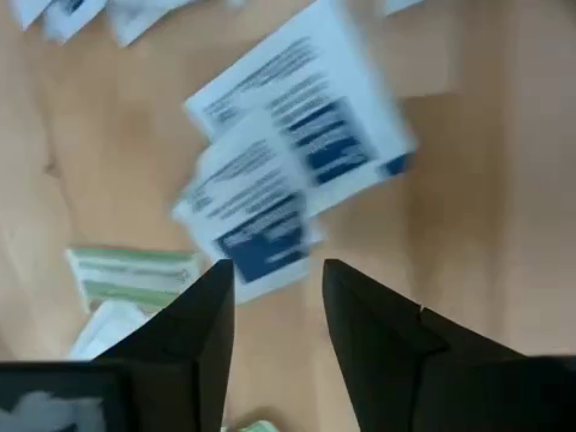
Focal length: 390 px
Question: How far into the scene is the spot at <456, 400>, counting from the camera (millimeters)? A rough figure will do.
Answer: around 53 millimeters

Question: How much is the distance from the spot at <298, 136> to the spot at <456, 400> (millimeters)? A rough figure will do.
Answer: around 75 millimeters

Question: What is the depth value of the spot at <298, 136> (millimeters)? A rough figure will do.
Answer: around 109 millimeters

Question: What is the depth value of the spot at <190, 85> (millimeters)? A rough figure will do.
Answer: around 114 millimeters

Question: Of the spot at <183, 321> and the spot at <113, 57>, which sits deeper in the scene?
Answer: the spot at <113, 57>

